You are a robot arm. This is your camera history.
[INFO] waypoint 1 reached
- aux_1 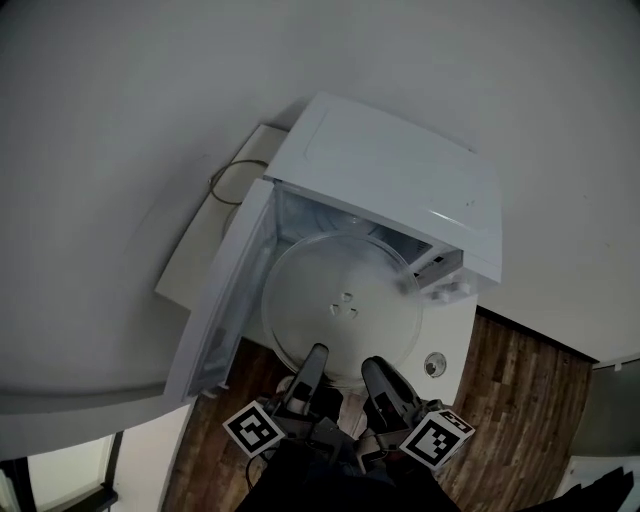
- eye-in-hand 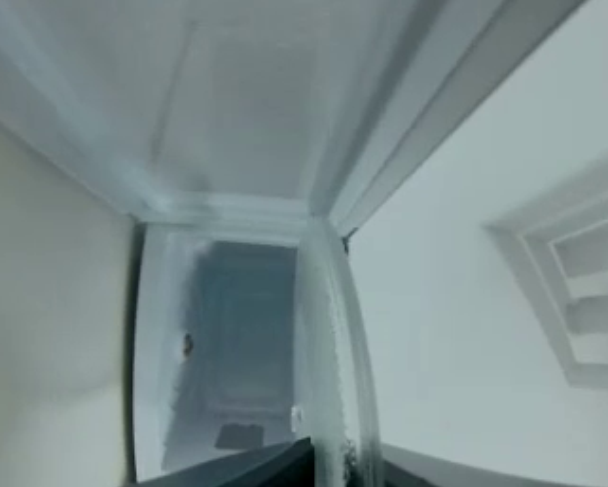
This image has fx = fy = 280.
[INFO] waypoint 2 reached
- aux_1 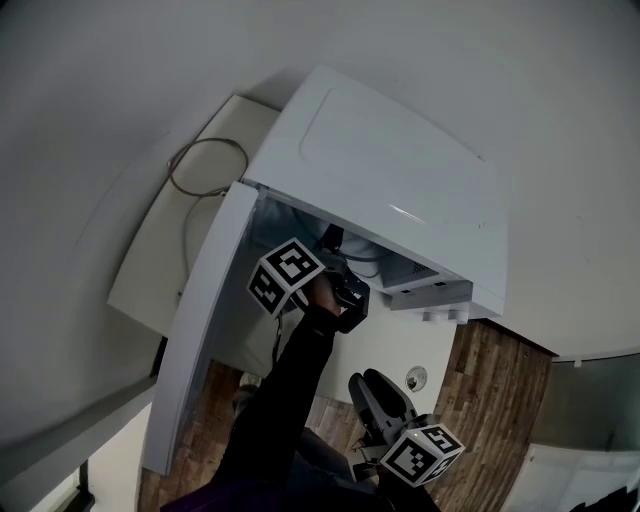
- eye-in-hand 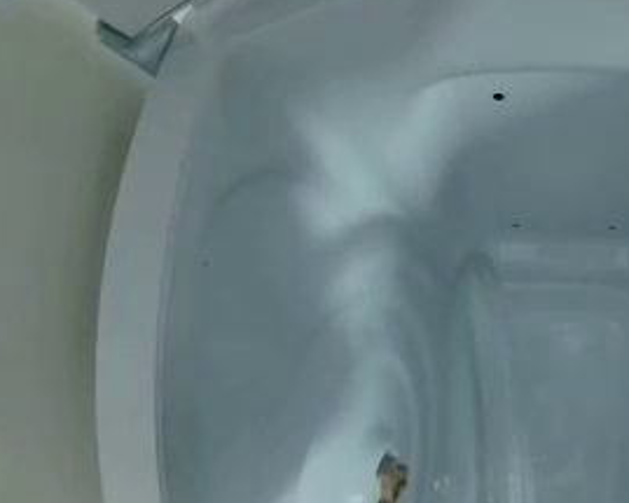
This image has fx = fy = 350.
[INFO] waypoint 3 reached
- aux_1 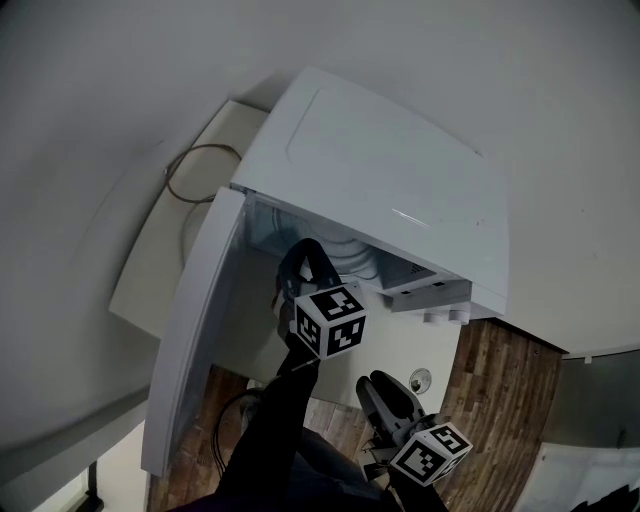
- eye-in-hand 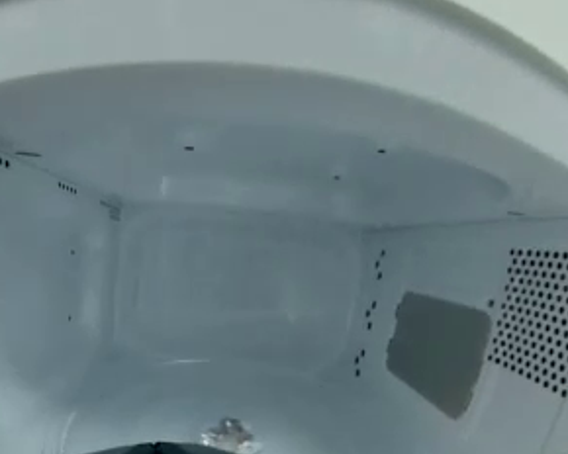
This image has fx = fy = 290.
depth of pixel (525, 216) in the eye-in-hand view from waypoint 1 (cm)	74.3
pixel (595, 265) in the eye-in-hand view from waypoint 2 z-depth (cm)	18.5
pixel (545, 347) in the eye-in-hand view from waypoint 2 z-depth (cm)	19.8
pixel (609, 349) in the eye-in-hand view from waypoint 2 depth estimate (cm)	17.6
